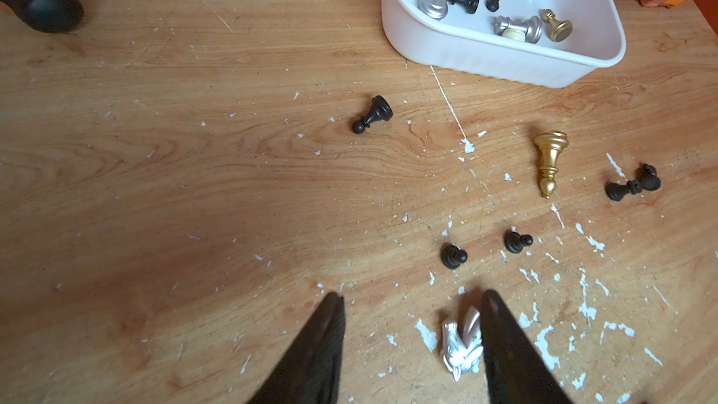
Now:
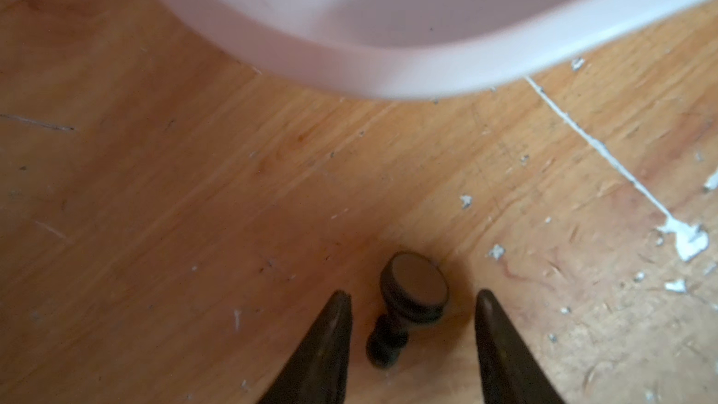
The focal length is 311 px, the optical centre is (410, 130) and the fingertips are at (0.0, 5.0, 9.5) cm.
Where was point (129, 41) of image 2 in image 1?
out of view
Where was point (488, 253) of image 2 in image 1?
[406, 121]
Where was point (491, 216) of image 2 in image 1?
[410, 110]
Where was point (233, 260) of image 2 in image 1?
[306, 75]
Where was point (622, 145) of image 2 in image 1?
[458, 111]
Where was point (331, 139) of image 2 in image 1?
[366, 60]
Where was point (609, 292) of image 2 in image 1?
[441, 150]
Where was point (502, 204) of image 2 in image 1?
[416, 109]
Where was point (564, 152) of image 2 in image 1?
[440, 104]
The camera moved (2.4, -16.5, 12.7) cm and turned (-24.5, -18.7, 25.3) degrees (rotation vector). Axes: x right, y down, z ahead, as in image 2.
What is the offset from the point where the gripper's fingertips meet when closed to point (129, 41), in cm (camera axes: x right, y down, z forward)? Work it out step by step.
Same point in image 1: out of view, so can't triangulate
Depth ≈ 11.6 cm
Right of the camera ≈ -10.6 cm
Down from the camera ≈ -3.1 cm
From the fingertips = (right, down, depth) − fingertips = (-10.6, -3.1, 11.6) − (0.0, 5.0, 9.5) = (-10.6, -8.1, 2.1) cm
Between the fingers? no
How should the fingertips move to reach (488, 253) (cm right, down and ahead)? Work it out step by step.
Same point in image 1: (406, 121)
Lens distortion: small
With the camera's turn undone = (406, 121) rotated by (24.5, 18.7, -25.3) degrees = (477, -45)
Parallax in y = -45 − 253 = -298 px
Pixels from centre = -45 − 130 = -175 px
Depth = (focal length × move down − pixels from centre × move ahead) ÷ parallax = (311 × (-16.5) − (-175) × 12.7) ÷ (-298) = (-5131.5 − (-2222.5)) ÷ (-298) = -2909 ÷ (-298) = 9.8 cm
Right of the camera ≈ 2.4 cm
Down from the camera ≈ 3.6 cm
From the fingertips = (right, down, depth) − fingertips = (2.4, 3.6, 9.8) − (0.0, 5.0, 9.5) = (2.4, -1.4, 0.3) cm
Between the fingers? maybe
